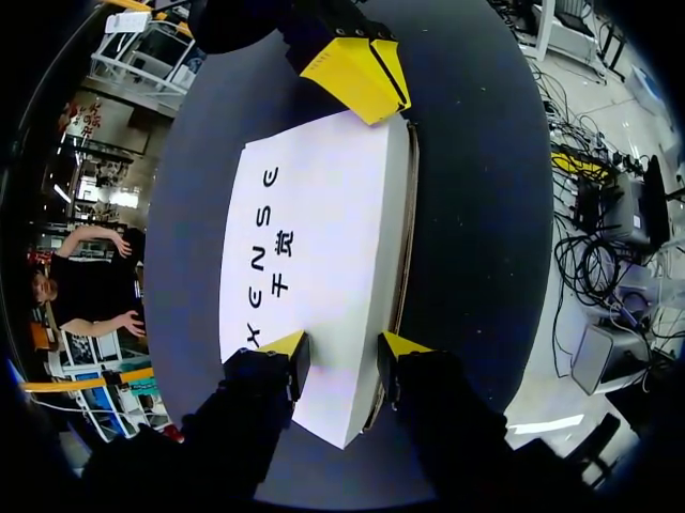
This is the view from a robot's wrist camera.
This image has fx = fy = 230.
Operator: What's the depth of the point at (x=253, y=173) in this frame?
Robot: 14.5 cm.
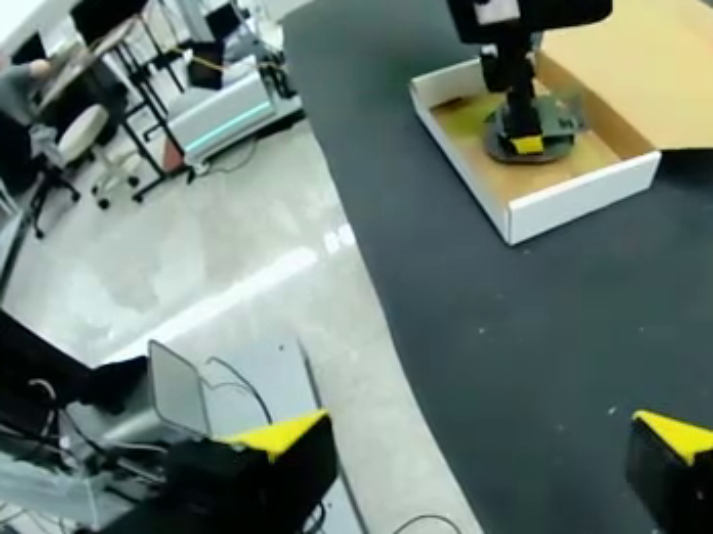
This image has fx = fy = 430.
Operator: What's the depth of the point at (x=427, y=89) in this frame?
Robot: 40.0 cm.
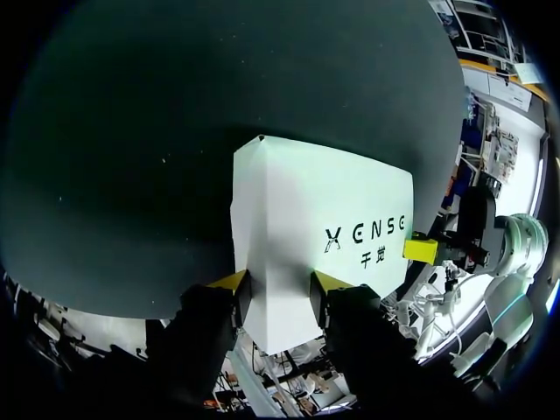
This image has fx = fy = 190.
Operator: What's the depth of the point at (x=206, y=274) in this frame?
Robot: 15.6 cm.
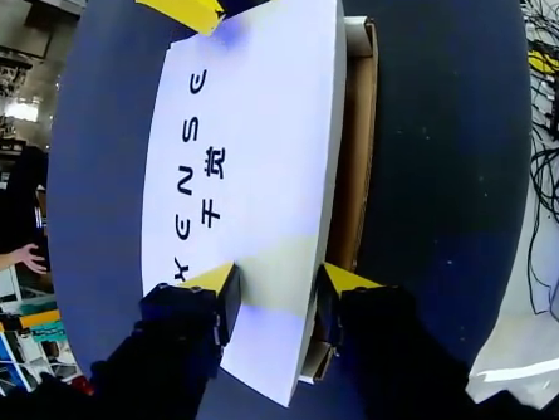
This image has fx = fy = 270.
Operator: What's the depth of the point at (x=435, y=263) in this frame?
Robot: 13.2 cm.
